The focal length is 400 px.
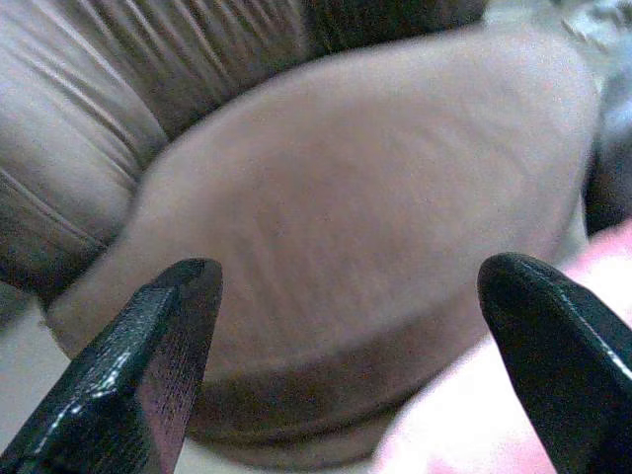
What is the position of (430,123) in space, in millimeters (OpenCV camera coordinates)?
(113, -116, 414)

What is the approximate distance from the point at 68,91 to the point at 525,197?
0.515 m

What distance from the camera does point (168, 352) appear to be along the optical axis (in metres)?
0.068

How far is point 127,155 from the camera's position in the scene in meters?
0.537

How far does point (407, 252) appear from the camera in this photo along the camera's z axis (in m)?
0.329

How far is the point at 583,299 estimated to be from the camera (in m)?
0.072

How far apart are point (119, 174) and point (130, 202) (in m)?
0.039

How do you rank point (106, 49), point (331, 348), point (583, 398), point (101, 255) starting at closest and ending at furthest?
point (583, 398) < point (331, 348) < point (101, 255) < point (106, 49)

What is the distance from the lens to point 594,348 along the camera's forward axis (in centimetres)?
6.3

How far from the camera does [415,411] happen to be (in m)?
0.364

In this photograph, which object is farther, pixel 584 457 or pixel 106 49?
pixel 106 49

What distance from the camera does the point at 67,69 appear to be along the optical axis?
48.4cm

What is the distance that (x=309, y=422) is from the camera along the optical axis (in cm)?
39.1

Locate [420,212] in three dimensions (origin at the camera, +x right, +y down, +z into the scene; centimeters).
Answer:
(8.6, -2.0, 34.5)

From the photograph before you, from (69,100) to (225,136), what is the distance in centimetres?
18.4

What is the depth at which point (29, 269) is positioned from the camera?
0.385 meters

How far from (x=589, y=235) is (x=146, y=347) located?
0.528 meters

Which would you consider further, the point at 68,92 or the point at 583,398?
the point at 68,92

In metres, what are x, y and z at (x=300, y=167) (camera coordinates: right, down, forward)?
(-0.019, -0.069, 0.406)

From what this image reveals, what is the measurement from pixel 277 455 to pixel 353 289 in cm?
29.7

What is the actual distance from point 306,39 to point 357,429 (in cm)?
61.5

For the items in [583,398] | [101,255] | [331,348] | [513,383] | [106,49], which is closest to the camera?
[583,398]

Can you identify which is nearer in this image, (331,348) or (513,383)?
(513,383)
